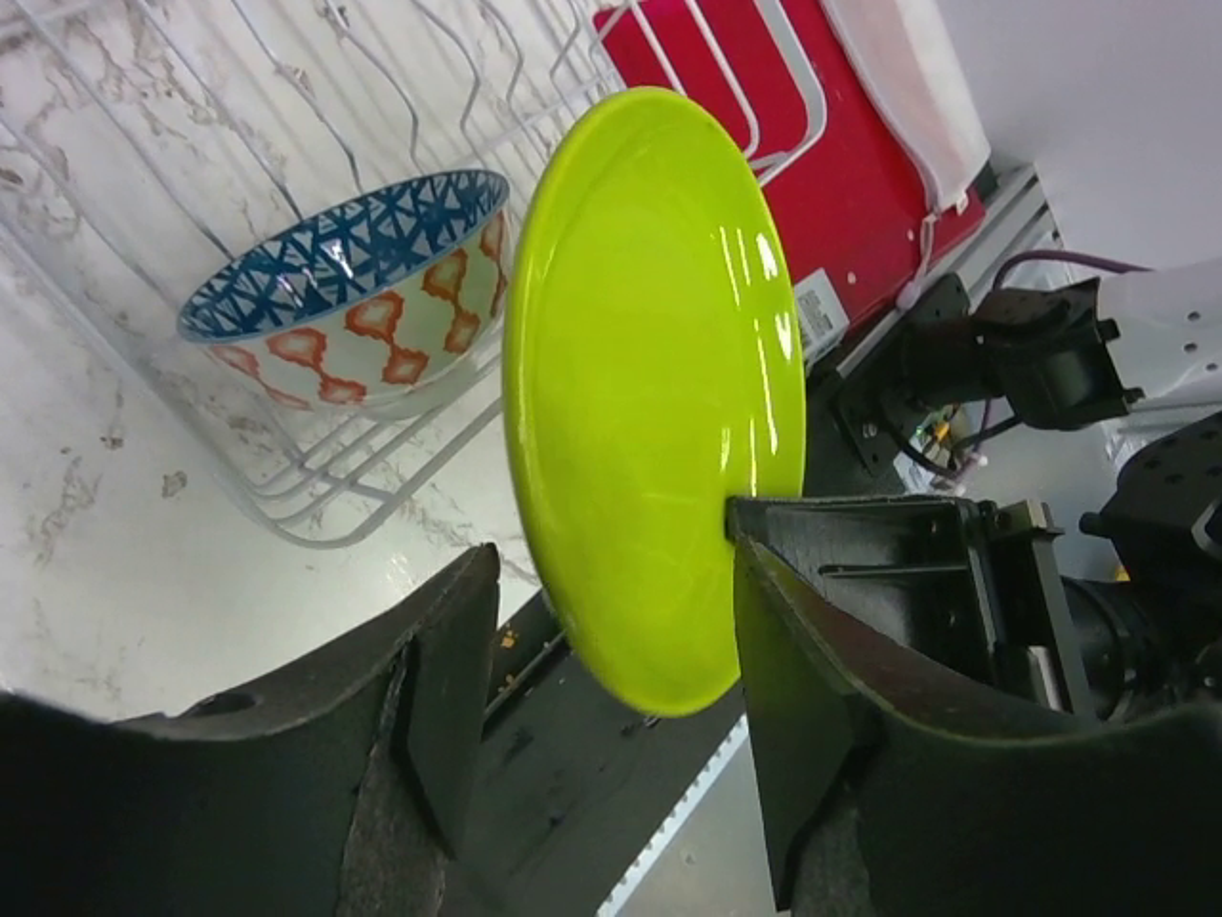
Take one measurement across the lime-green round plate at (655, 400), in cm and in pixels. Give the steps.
Actual size ≈ 14.1 cm
Opposite edges: (646, 88), (663, 713)
Size in pixels = sqrt((663 - 646)^2 + (713 - 88)^2) = 625 px
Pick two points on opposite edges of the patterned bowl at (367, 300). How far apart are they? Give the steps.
Actual size ≈ 9.1 cm
Opposite edges: (242, 375), (507, 231)
Size in pixels = sqrt((507 - 242)^2 + (375 - 231)^2) = 302 px
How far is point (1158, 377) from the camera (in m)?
0.424
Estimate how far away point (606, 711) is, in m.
0.392
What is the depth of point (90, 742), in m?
0.040
